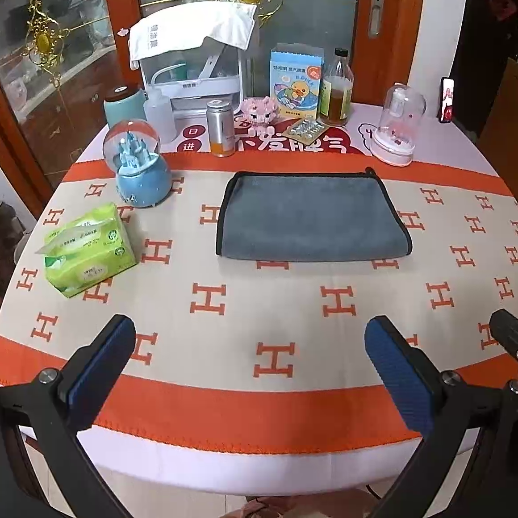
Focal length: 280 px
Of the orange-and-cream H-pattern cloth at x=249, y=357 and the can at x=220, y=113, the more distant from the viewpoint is the can.
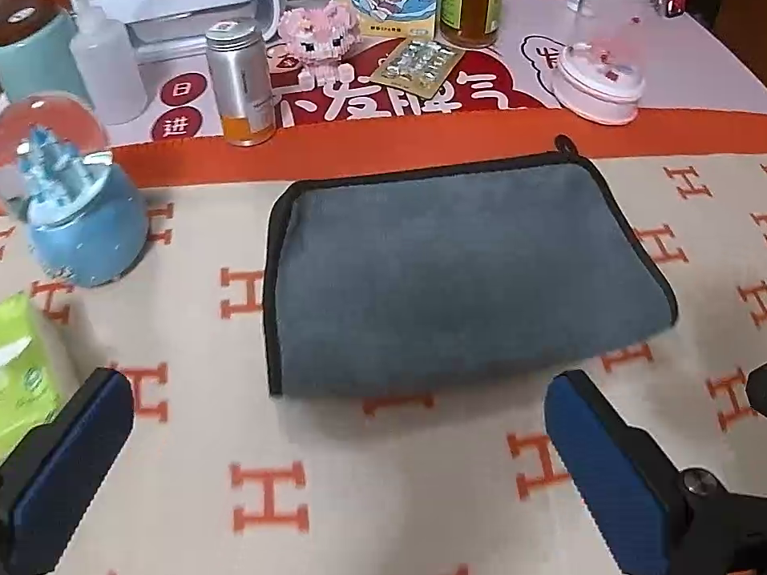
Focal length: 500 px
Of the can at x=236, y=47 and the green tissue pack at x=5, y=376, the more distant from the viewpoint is the can.
